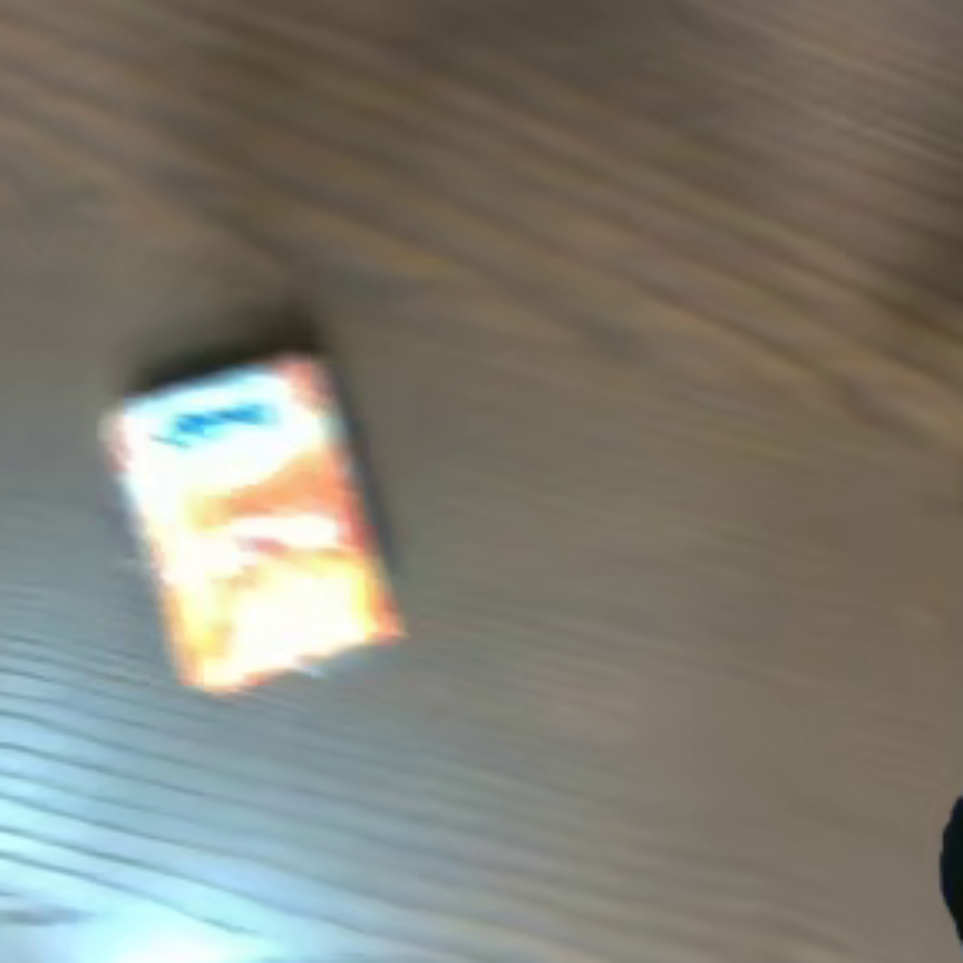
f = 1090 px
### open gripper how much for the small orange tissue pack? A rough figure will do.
54 mm, roughly.

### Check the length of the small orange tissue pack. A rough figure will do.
76 mm.

